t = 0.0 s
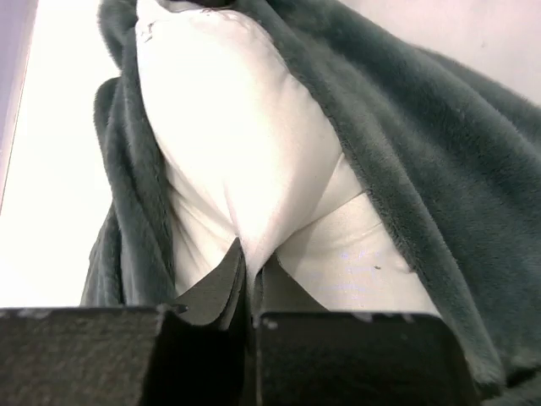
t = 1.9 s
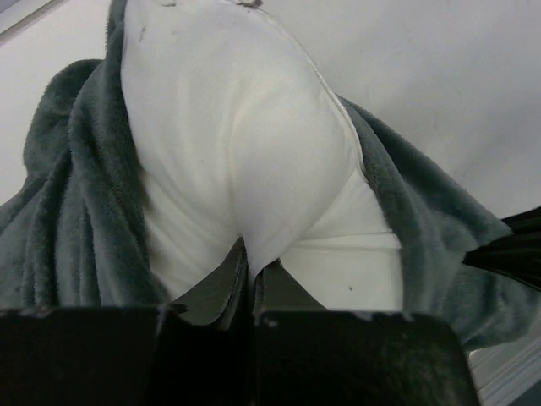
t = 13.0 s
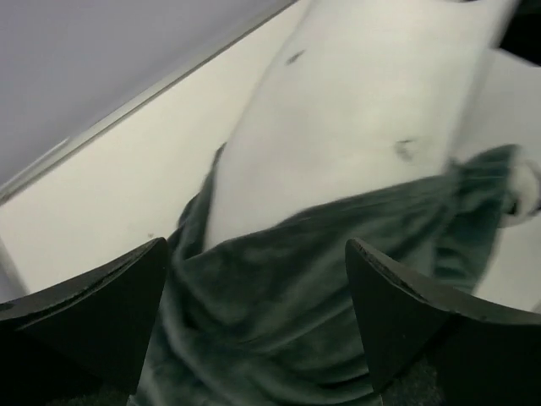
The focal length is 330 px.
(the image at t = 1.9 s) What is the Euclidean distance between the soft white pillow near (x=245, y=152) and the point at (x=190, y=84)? around 45 millimeters
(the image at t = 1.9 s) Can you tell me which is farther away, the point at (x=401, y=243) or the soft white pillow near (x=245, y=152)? the point at (x=401, y=243)
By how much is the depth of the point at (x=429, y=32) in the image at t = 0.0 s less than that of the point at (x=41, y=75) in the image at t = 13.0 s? 147 millimeters
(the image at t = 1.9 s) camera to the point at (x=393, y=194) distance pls around 184 millimeters
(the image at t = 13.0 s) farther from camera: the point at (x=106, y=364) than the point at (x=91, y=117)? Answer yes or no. no
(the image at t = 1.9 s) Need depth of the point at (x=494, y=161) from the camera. around 435 millimeters
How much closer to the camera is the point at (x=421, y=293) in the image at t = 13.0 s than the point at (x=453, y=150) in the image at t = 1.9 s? 347 millimeters
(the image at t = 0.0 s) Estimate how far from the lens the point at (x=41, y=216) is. around 510 millimeters
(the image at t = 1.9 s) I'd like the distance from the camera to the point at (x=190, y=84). around 158 millimeters
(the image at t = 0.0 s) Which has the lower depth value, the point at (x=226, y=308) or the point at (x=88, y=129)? the point at (x=226, y=308)
